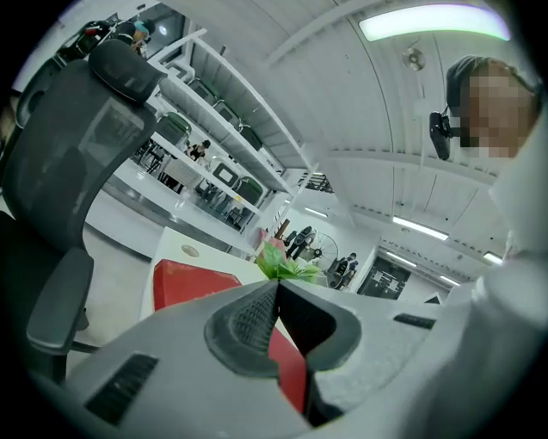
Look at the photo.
Seen from the camera, the point at [211, 289] lies at a depth of 0.6 feet.
Looking through the camera, the point at [274, 207] is about 6.4 feet away.
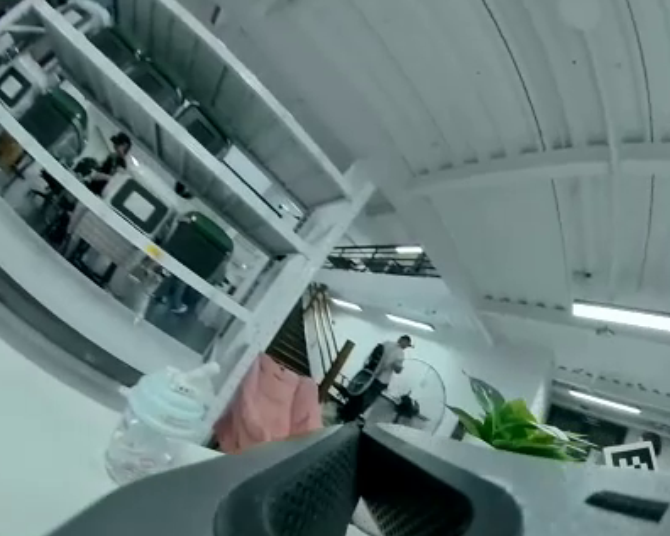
Seen from the camera, the point at [452, 225] lies at a depth of 8.4 feet.
Looking through the camera, the point at [264, 144] is about 4.8 feet away.
